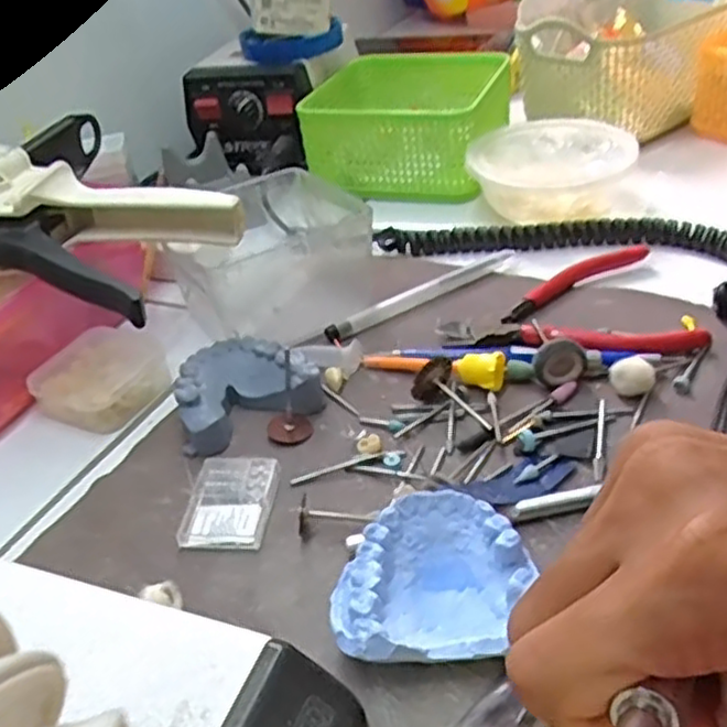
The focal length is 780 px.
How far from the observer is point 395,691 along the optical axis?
25.1 cm

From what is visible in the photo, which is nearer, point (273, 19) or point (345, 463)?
point (345, 463)

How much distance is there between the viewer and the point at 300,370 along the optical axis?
36.1cm

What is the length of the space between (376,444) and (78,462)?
0.142 m

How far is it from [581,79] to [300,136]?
0.200m

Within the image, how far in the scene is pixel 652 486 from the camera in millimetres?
167

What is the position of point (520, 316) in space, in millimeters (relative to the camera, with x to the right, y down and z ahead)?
(81, -24, 401)

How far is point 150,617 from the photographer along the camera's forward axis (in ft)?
0.674

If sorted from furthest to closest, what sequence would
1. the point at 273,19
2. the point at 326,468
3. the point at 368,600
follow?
1. the point at 273,19
2. the point at 326,468
3. the point at 368,600

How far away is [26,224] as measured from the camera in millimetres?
375

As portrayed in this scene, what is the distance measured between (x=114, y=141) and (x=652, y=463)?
0.472 meters

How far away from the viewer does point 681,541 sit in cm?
14.9

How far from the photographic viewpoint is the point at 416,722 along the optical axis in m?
0.243

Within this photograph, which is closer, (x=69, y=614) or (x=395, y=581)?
(x=69, y=614)

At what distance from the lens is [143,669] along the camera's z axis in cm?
19.1

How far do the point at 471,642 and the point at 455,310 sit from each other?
21.2cm

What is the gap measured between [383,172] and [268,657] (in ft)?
1.331

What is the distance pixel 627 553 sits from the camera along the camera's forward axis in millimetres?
165

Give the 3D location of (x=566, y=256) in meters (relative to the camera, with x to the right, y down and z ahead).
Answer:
(0.121, -0.064, 0.461)

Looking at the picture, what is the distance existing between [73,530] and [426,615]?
6.03 inches

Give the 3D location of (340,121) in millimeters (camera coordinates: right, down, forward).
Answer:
(-15, -165, 529)

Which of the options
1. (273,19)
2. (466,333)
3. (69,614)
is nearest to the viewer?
(69,614)

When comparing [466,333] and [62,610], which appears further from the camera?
[466,333]
